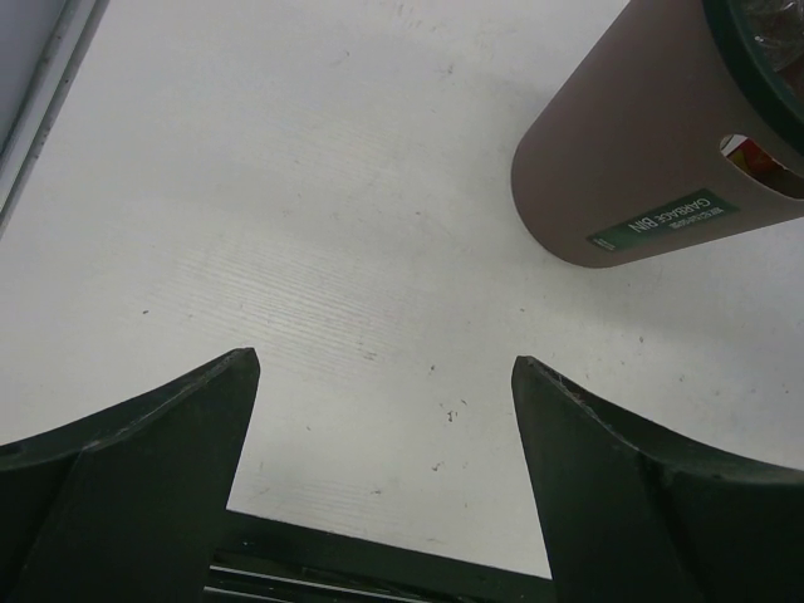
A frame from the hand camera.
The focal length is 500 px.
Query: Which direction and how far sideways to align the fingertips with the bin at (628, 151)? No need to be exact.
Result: Right by 6 inches
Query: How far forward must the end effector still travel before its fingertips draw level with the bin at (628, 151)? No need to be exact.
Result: 7 inches
